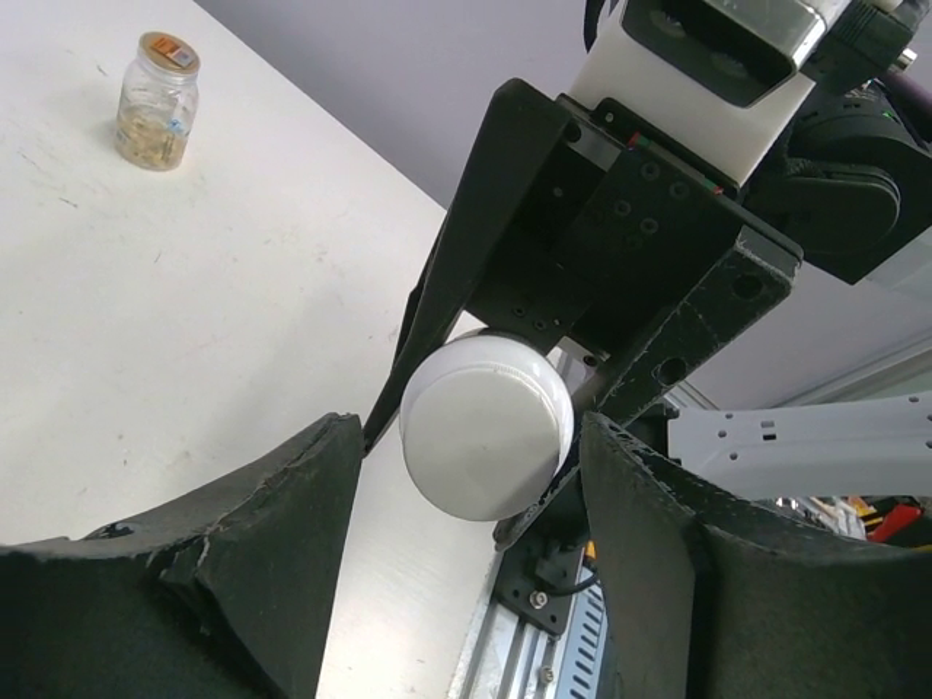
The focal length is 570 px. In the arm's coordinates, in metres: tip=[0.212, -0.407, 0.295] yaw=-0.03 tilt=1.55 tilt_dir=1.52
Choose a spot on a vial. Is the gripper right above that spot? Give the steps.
Vial: at (156, 109)
Going straight down, the gripper lands at: (466, 424)
Offset right in the picture ≈ -0.150 m
Offset up in the picture ≈ 0.323 m
Picture right, in the arm's axes = (cos(yaw), sin(yaw)) = (cos(-0.03), sin(-0.03)) = (1.000, -0.030)
Picture up, in the arm's axes = (-sin(yaw), cos(yaw)) = (0.030, 1.000)
Move = offset right × picture right + offset up × picture up = -0.150 × (1.000, -0.030) + 0.323 × (0.030, 1.000) = (-0.140, 0.328) m
Goal = tip + move = (0.212, -0.407) + (-0.140, 0.328) = (0.072, -0.079) m
Distance to move = √((-0.140)² + 0.328²) = 0.357 m
Lined up (within 0.02 m)? 0.357 ≥ 0.02, so no
